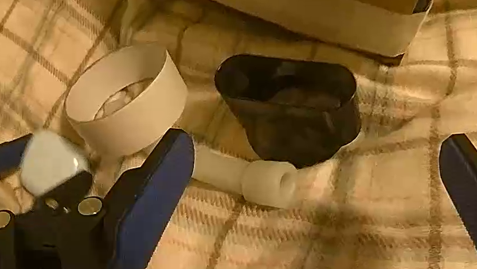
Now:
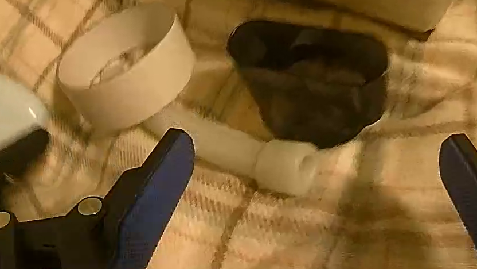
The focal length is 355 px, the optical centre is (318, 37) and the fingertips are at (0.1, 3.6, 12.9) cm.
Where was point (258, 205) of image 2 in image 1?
[246, 217]
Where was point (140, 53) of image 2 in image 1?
[138, 87]
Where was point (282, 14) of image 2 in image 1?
[263, 48]
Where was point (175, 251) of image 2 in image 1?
[174, 256]
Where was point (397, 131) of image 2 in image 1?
[370, 149]
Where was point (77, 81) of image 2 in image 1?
[83, 116]
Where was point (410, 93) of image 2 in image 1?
[383, 114]
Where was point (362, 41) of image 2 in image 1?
[334, 70]
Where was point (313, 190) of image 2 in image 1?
[293, 203]
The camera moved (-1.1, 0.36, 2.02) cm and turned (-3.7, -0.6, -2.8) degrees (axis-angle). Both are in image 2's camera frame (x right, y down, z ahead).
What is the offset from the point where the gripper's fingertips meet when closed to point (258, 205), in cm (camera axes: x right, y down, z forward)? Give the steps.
Match in image 1: (246, 217)
Lens distortion: too large to triangulate
Depth by eye: about 13.1 cm
Right of the camera: about -2.4 cm
Down from the camera: about 6.8 cm
From the fingertips = (right, down, depth) - fingertips = (-2.4, 6.8, 13.1) - (0.1, 3.6, 12.9) = (-2.5, 3.2, 0.2) cm
If I closed now, would that point be between the fingertips? no
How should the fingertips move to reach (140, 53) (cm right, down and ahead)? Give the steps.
Match in image 1: (138, 87)
Lens distortion: too large to triangulate
Depth by eye: about 20.0 cm
Right of the camera: about -11.0 cm
Down from the camera: about 0.9 cm
From the fingertips = (right, down, depth) - fingertips = (-11.0, 0.9, 20.0) - (0.1, 3.6, 12.9) = (-11.1, -2.7, 7.1) cm
If I closed now, would that point be between the fingertips? no
